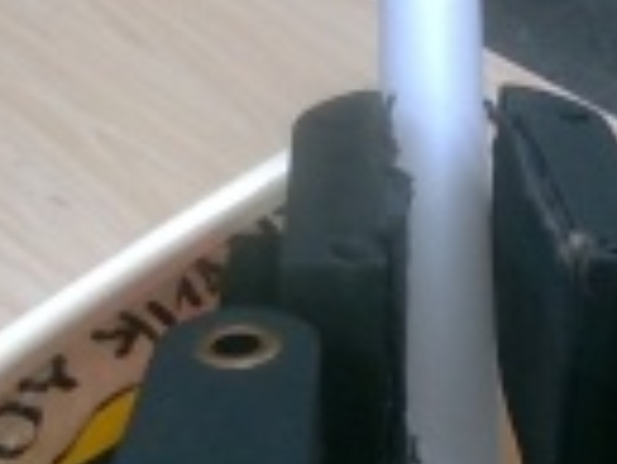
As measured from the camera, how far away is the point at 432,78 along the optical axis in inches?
4.19

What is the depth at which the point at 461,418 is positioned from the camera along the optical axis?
0.298ft

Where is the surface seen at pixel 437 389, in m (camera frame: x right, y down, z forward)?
(0.011, 0.013, 0.091)

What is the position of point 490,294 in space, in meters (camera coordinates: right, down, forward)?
(0.016, 0.005, 0.095)

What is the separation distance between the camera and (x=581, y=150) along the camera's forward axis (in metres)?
0.09

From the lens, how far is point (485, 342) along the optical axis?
0.306 feet

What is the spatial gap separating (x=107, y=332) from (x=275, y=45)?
30.0 cm

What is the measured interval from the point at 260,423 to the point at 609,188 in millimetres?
35

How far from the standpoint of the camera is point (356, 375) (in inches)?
3.05

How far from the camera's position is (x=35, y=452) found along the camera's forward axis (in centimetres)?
24.8

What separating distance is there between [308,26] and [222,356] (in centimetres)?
46.9

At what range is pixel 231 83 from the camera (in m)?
0.50

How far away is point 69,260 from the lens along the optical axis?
430 millimetres

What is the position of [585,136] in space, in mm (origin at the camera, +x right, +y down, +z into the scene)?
(24, -8, 90)

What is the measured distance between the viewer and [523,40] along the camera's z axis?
4.997 ft

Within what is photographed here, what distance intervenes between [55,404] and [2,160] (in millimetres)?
252
